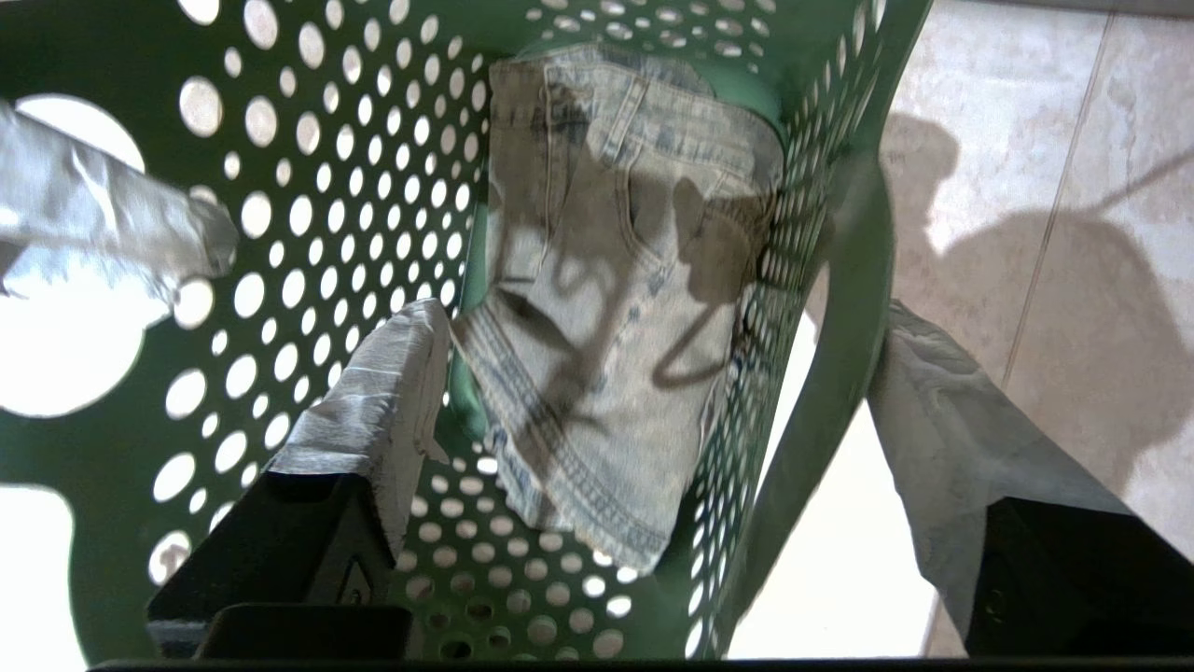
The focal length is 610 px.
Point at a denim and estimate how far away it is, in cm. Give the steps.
Position in the image: (636, 166)
Endpoints: (545, 526), (651, 56)
Apparent size = √((651 − 545)² + (526 − 56)²) = 482 px
True size ≈ 31.5 cm
Depth = focal length × true size / apparent size = 610 × 31.5 / 482 = 39.9 cm
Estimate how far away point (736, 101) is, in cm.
37.5
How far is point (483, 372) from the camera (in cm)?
38.7
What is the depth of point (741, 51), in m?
0.35
